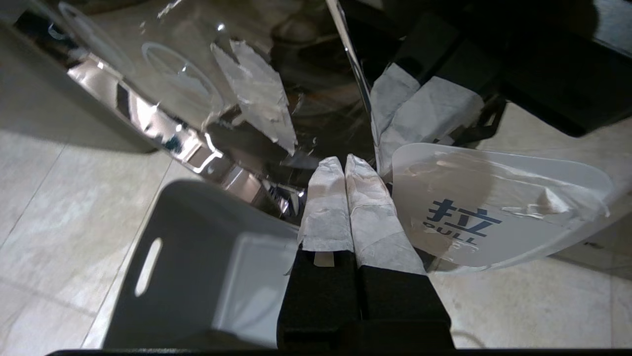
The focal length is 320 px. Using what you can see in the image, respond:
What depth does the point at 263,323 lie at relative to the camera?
2.160ft

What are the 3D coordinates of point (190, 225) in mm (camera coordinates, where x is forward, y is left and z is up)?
(540, 216, -80)

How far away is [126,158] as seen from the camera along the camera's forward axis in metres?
0.86

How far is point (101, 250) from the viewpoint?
0.76 metres

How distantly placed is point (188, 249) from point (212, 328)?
20.4 centimetres

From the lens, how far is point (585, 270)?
62.7 cm

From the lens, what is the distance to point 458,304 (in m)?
0.63

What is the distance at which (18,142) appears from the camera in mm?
932

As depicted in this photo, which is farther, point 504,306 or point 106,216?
point 106,216

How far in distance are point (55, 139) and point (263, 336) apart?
2.527ft

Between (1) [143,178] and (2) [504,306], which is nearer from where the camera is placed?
(2) [504,306]

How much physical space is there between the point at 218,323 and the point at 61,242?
1.537 ft

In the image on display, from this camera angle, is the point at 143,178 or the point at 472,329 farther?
the point at 143,178

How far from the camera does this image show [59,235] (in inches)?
31.05

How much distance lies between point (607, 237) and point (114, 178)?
104.1 cm

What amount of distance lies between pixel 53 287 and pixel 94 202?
0.21m

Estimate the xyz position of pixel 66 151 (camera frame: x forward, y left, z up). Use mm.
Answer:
(894, 710, 75)

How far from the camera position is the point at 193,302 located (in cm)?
58.1

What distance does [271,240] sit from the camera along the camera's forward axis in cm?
71.4

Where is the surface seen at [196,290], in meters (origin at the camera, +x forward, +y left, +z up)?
(0.585, 0.224, -0.206)

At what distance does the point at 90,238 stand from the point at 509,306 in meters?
0.95
